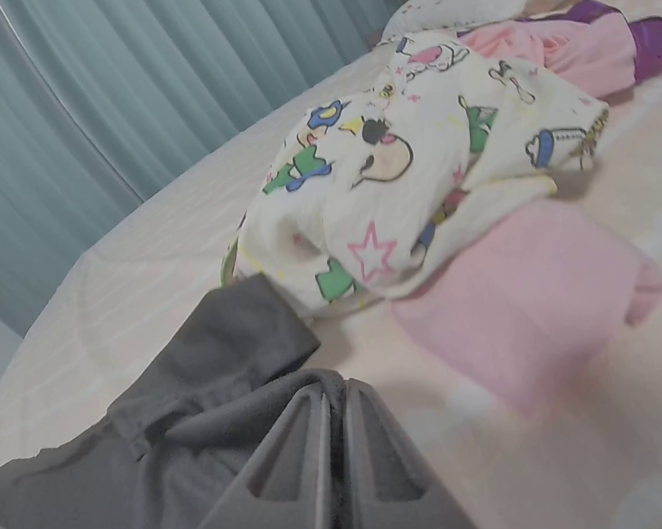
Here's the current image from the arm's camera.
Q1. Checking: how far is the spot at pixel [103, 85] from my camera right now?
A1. around 984 mm

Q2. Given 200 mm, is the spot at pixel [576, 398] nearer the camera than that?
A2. yes

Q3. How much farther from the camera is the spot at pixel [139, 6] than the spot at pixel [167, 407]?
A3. around 692 mm

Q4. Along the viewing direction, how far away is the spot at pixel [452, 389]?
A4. around 124 mm

